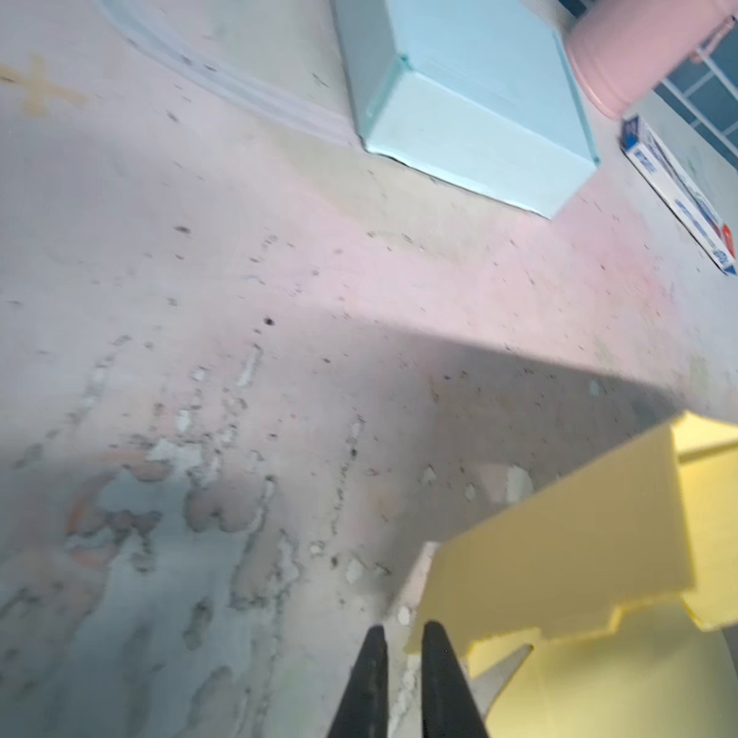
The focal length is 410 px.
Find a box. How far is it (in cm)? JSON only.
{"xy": [645, 149], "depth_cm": 40.3}
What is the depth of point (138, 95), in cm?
15.3
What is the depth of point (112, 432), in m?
0.121
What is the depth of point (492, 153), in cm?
22.9
